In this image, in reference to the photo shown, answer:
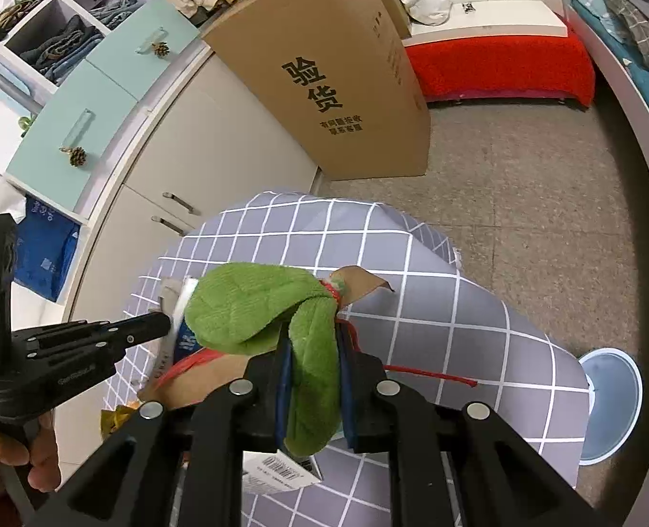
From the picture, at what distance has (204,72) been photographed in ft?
2.29

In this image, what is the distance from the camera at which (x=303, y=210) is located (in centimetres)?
28.0

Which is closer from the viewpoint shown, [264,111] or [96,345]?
[96,345]

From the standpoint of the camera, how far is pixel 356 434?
66 millimetres

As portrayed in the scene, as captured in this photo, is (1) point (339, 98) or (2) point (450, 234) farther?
(2) point (450, 234)

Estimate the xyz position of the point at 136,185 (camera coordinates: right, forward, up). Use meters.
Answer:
(-0.462, 0.599, 0.190)

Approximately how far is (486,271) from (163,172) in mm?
968

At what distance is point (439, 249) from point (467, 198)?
2.259ft

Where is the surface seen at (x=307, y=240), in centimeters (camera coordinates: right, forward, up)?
(-1.5, 26.3, 2.1)

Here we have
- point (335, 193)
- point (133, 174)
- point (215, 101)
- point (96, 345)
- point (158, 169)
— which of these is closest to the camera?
point (96, 345)

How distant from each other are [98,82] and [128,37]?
7.10 inches

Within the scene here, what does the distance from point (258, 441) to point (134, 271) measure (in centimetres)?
71.5

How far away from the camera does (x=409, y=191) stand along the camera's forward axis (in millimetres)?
1064

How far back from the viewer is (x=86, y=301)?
511 mm

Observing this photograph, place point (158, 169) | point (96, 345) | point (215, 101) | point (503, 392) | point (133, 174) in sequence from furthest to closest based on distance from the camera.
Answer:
point (215, 101)
point (158, 169)
point (133, 174)
point (503, 392)
point (96, 345)

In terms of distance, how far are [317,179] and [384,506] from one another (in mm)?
1242

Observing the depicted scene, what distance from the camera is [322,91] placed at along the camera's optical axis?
800 mm

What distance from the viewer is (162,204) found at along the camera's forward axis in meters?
0.67

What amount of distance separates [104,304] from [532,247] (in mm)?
1203

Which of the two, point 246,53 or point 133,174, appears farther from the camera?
point 246,53

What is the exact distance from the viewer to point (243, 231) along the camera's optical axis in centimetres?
31.4

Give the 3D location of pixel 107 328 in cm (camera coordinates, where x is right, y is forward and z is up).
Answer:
(-14.8, 15.8, -4.6)

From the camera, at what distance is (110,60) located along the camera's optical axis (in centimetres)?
50.8
